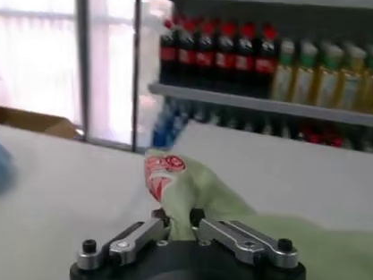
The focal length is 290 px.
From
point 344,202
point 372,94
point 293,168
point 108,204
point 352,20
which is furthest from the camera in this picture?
point 352,20

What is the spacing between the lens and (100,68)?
6.113ft

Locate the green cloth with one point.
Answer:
(181, 208)

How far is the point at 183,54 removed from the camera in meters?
1.094

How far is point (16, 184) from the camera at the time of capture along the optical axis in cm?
38.7

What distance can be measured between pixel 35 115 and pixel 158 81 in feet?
4.233

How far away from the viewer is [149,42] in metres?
1.628

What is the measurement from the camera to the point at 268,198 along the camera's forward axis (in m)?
0.415

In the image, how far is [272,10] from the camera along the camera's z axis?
1.255 meters

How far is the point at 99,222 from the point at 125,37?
5.270 ft

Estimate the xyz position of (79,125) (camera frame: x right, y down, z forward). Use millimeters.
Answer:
(-780, -103, 2070)

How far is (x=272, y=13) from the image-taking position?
1260 millimetres

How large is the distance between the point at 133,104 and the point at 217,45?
0.377 meters

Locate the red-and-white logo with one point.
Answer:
[164, 175]

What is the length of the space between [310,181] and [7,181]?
1.459 feet

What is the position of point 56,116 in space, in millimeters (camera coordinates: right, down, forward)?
(-920, -164, 2006)

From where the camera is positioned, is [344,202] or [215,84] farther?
[215,84]

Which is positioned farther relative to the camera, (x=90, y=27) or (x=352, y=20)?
(x=90, y=27)

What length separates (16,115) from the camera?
6.682 feet
